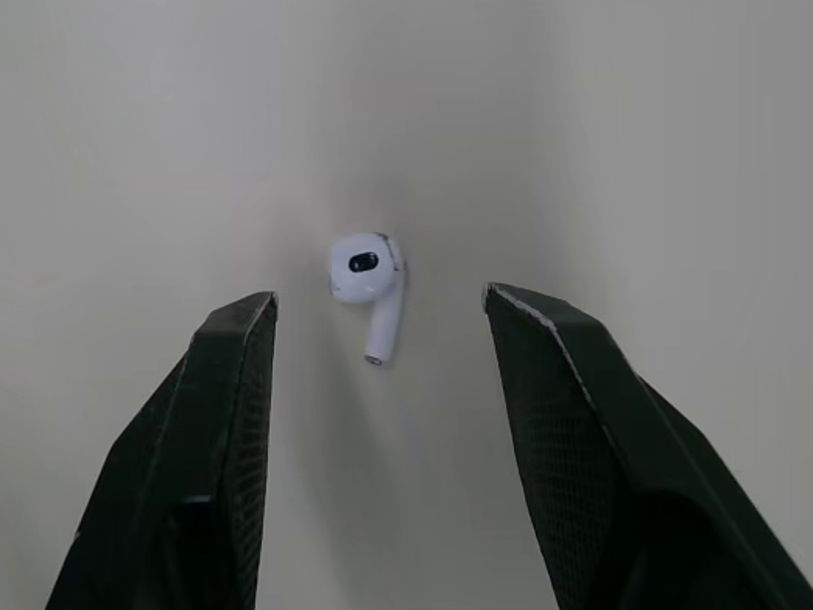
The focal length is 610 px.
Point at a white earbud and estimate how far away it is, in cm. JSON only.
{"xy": [368, 262], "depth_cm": 12.6}
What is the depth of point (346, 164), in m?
0.124
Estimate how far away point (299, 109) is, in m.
0.122
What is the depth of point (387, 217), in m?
0.126
